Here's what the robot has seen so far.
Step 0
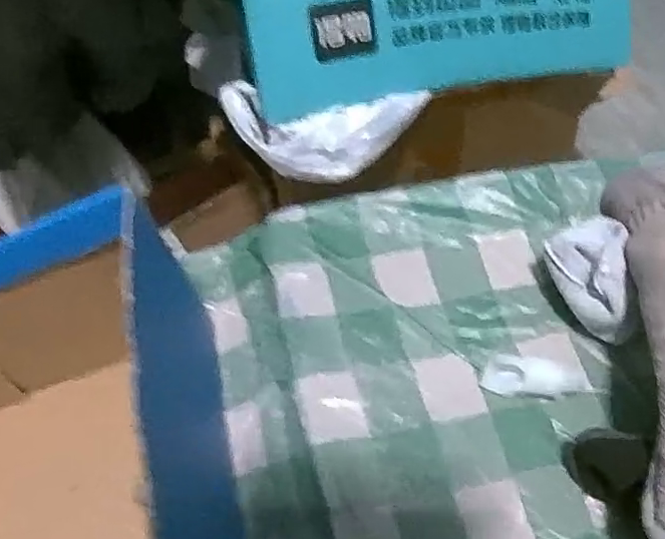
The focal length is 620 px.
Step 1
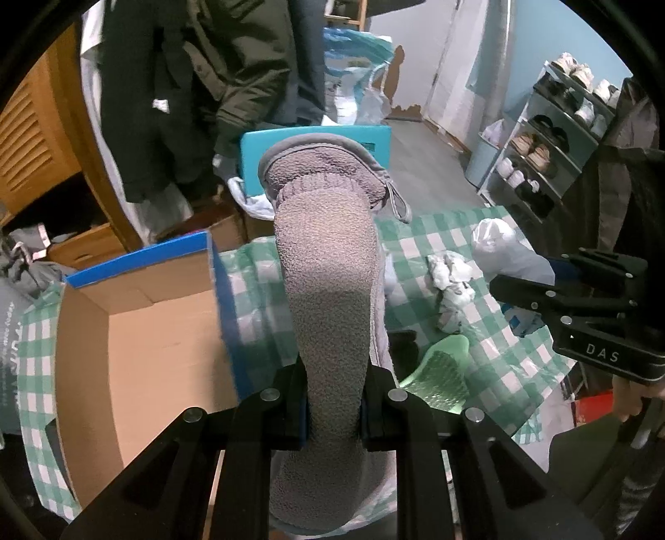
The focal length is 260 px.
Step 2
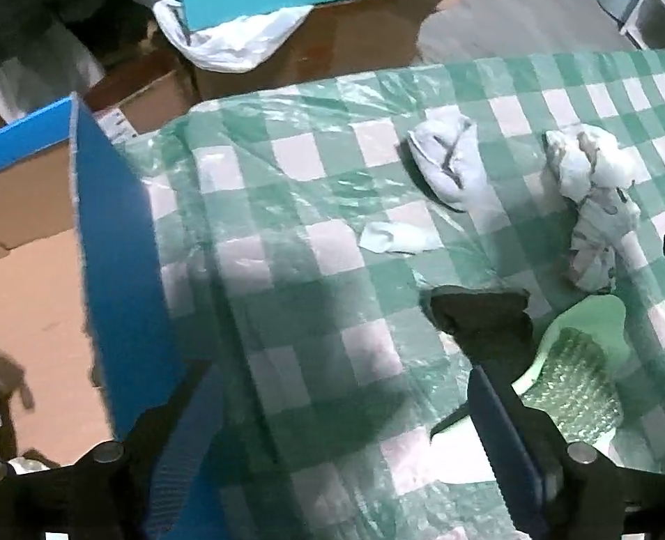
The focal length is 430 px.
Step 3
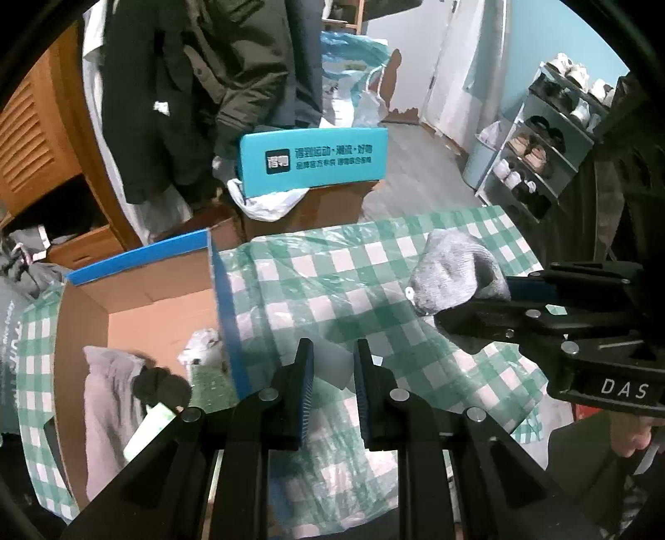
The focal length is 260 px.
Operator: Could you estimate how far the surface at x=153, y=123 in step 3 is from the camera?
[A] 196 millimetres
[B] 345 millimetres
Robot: [B]
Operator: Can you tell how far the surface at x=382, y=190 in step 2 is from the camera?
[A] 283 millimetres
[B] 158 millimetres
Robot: [A]
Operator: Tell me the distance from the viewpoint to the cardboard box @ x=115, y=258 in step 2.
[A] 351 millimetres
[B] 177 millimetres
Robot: [B]
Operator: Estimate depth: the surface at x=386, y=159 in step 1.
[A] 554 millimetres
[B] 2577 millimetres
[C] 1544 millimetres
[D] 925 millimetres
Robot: [A]
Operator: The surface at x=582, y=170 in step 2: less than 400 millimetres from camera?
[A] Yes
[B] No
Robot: [A]
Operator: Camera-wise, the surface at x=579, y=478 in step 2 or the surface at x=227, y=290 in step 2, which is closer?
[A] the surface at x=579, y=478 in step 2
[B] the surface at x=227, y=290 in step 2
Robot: [A]
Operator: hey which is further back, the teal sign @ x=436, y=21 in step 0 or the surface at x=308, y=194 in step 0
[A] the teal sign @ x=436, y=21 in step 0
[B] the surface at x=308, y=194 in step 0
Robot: [B]
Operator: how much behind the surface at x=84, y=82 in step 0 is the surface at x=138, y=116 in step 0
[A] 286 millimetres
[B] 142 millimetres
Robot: [A]
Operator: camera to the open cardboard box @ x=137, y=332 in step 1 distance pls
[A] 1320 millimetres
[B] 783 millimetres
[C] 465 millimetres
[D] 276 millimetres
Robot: [D]
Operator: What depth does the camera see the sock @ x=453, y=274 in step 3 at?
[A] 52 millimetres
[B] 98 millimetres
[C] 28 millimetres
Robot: [B]
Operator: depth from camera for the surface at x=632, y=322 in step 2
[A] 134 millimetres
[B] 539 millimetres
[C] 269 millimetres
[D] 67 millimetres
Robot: [C]
